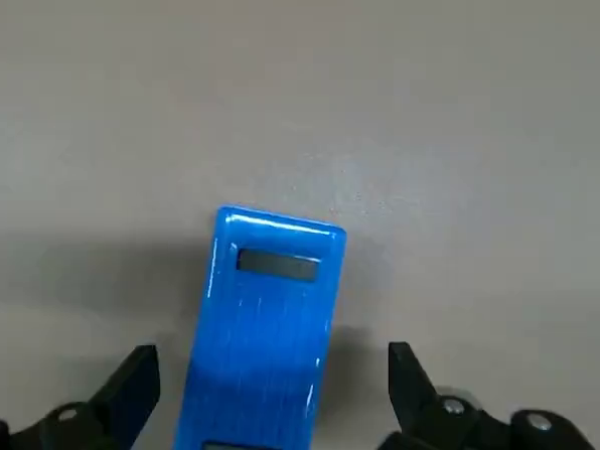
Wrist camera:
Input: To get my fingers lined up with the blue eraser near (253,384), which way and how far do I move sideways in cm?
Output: Left 0.8 cm
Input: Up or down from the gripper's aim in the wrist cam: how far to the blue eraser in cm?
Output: Down 1.0 cm
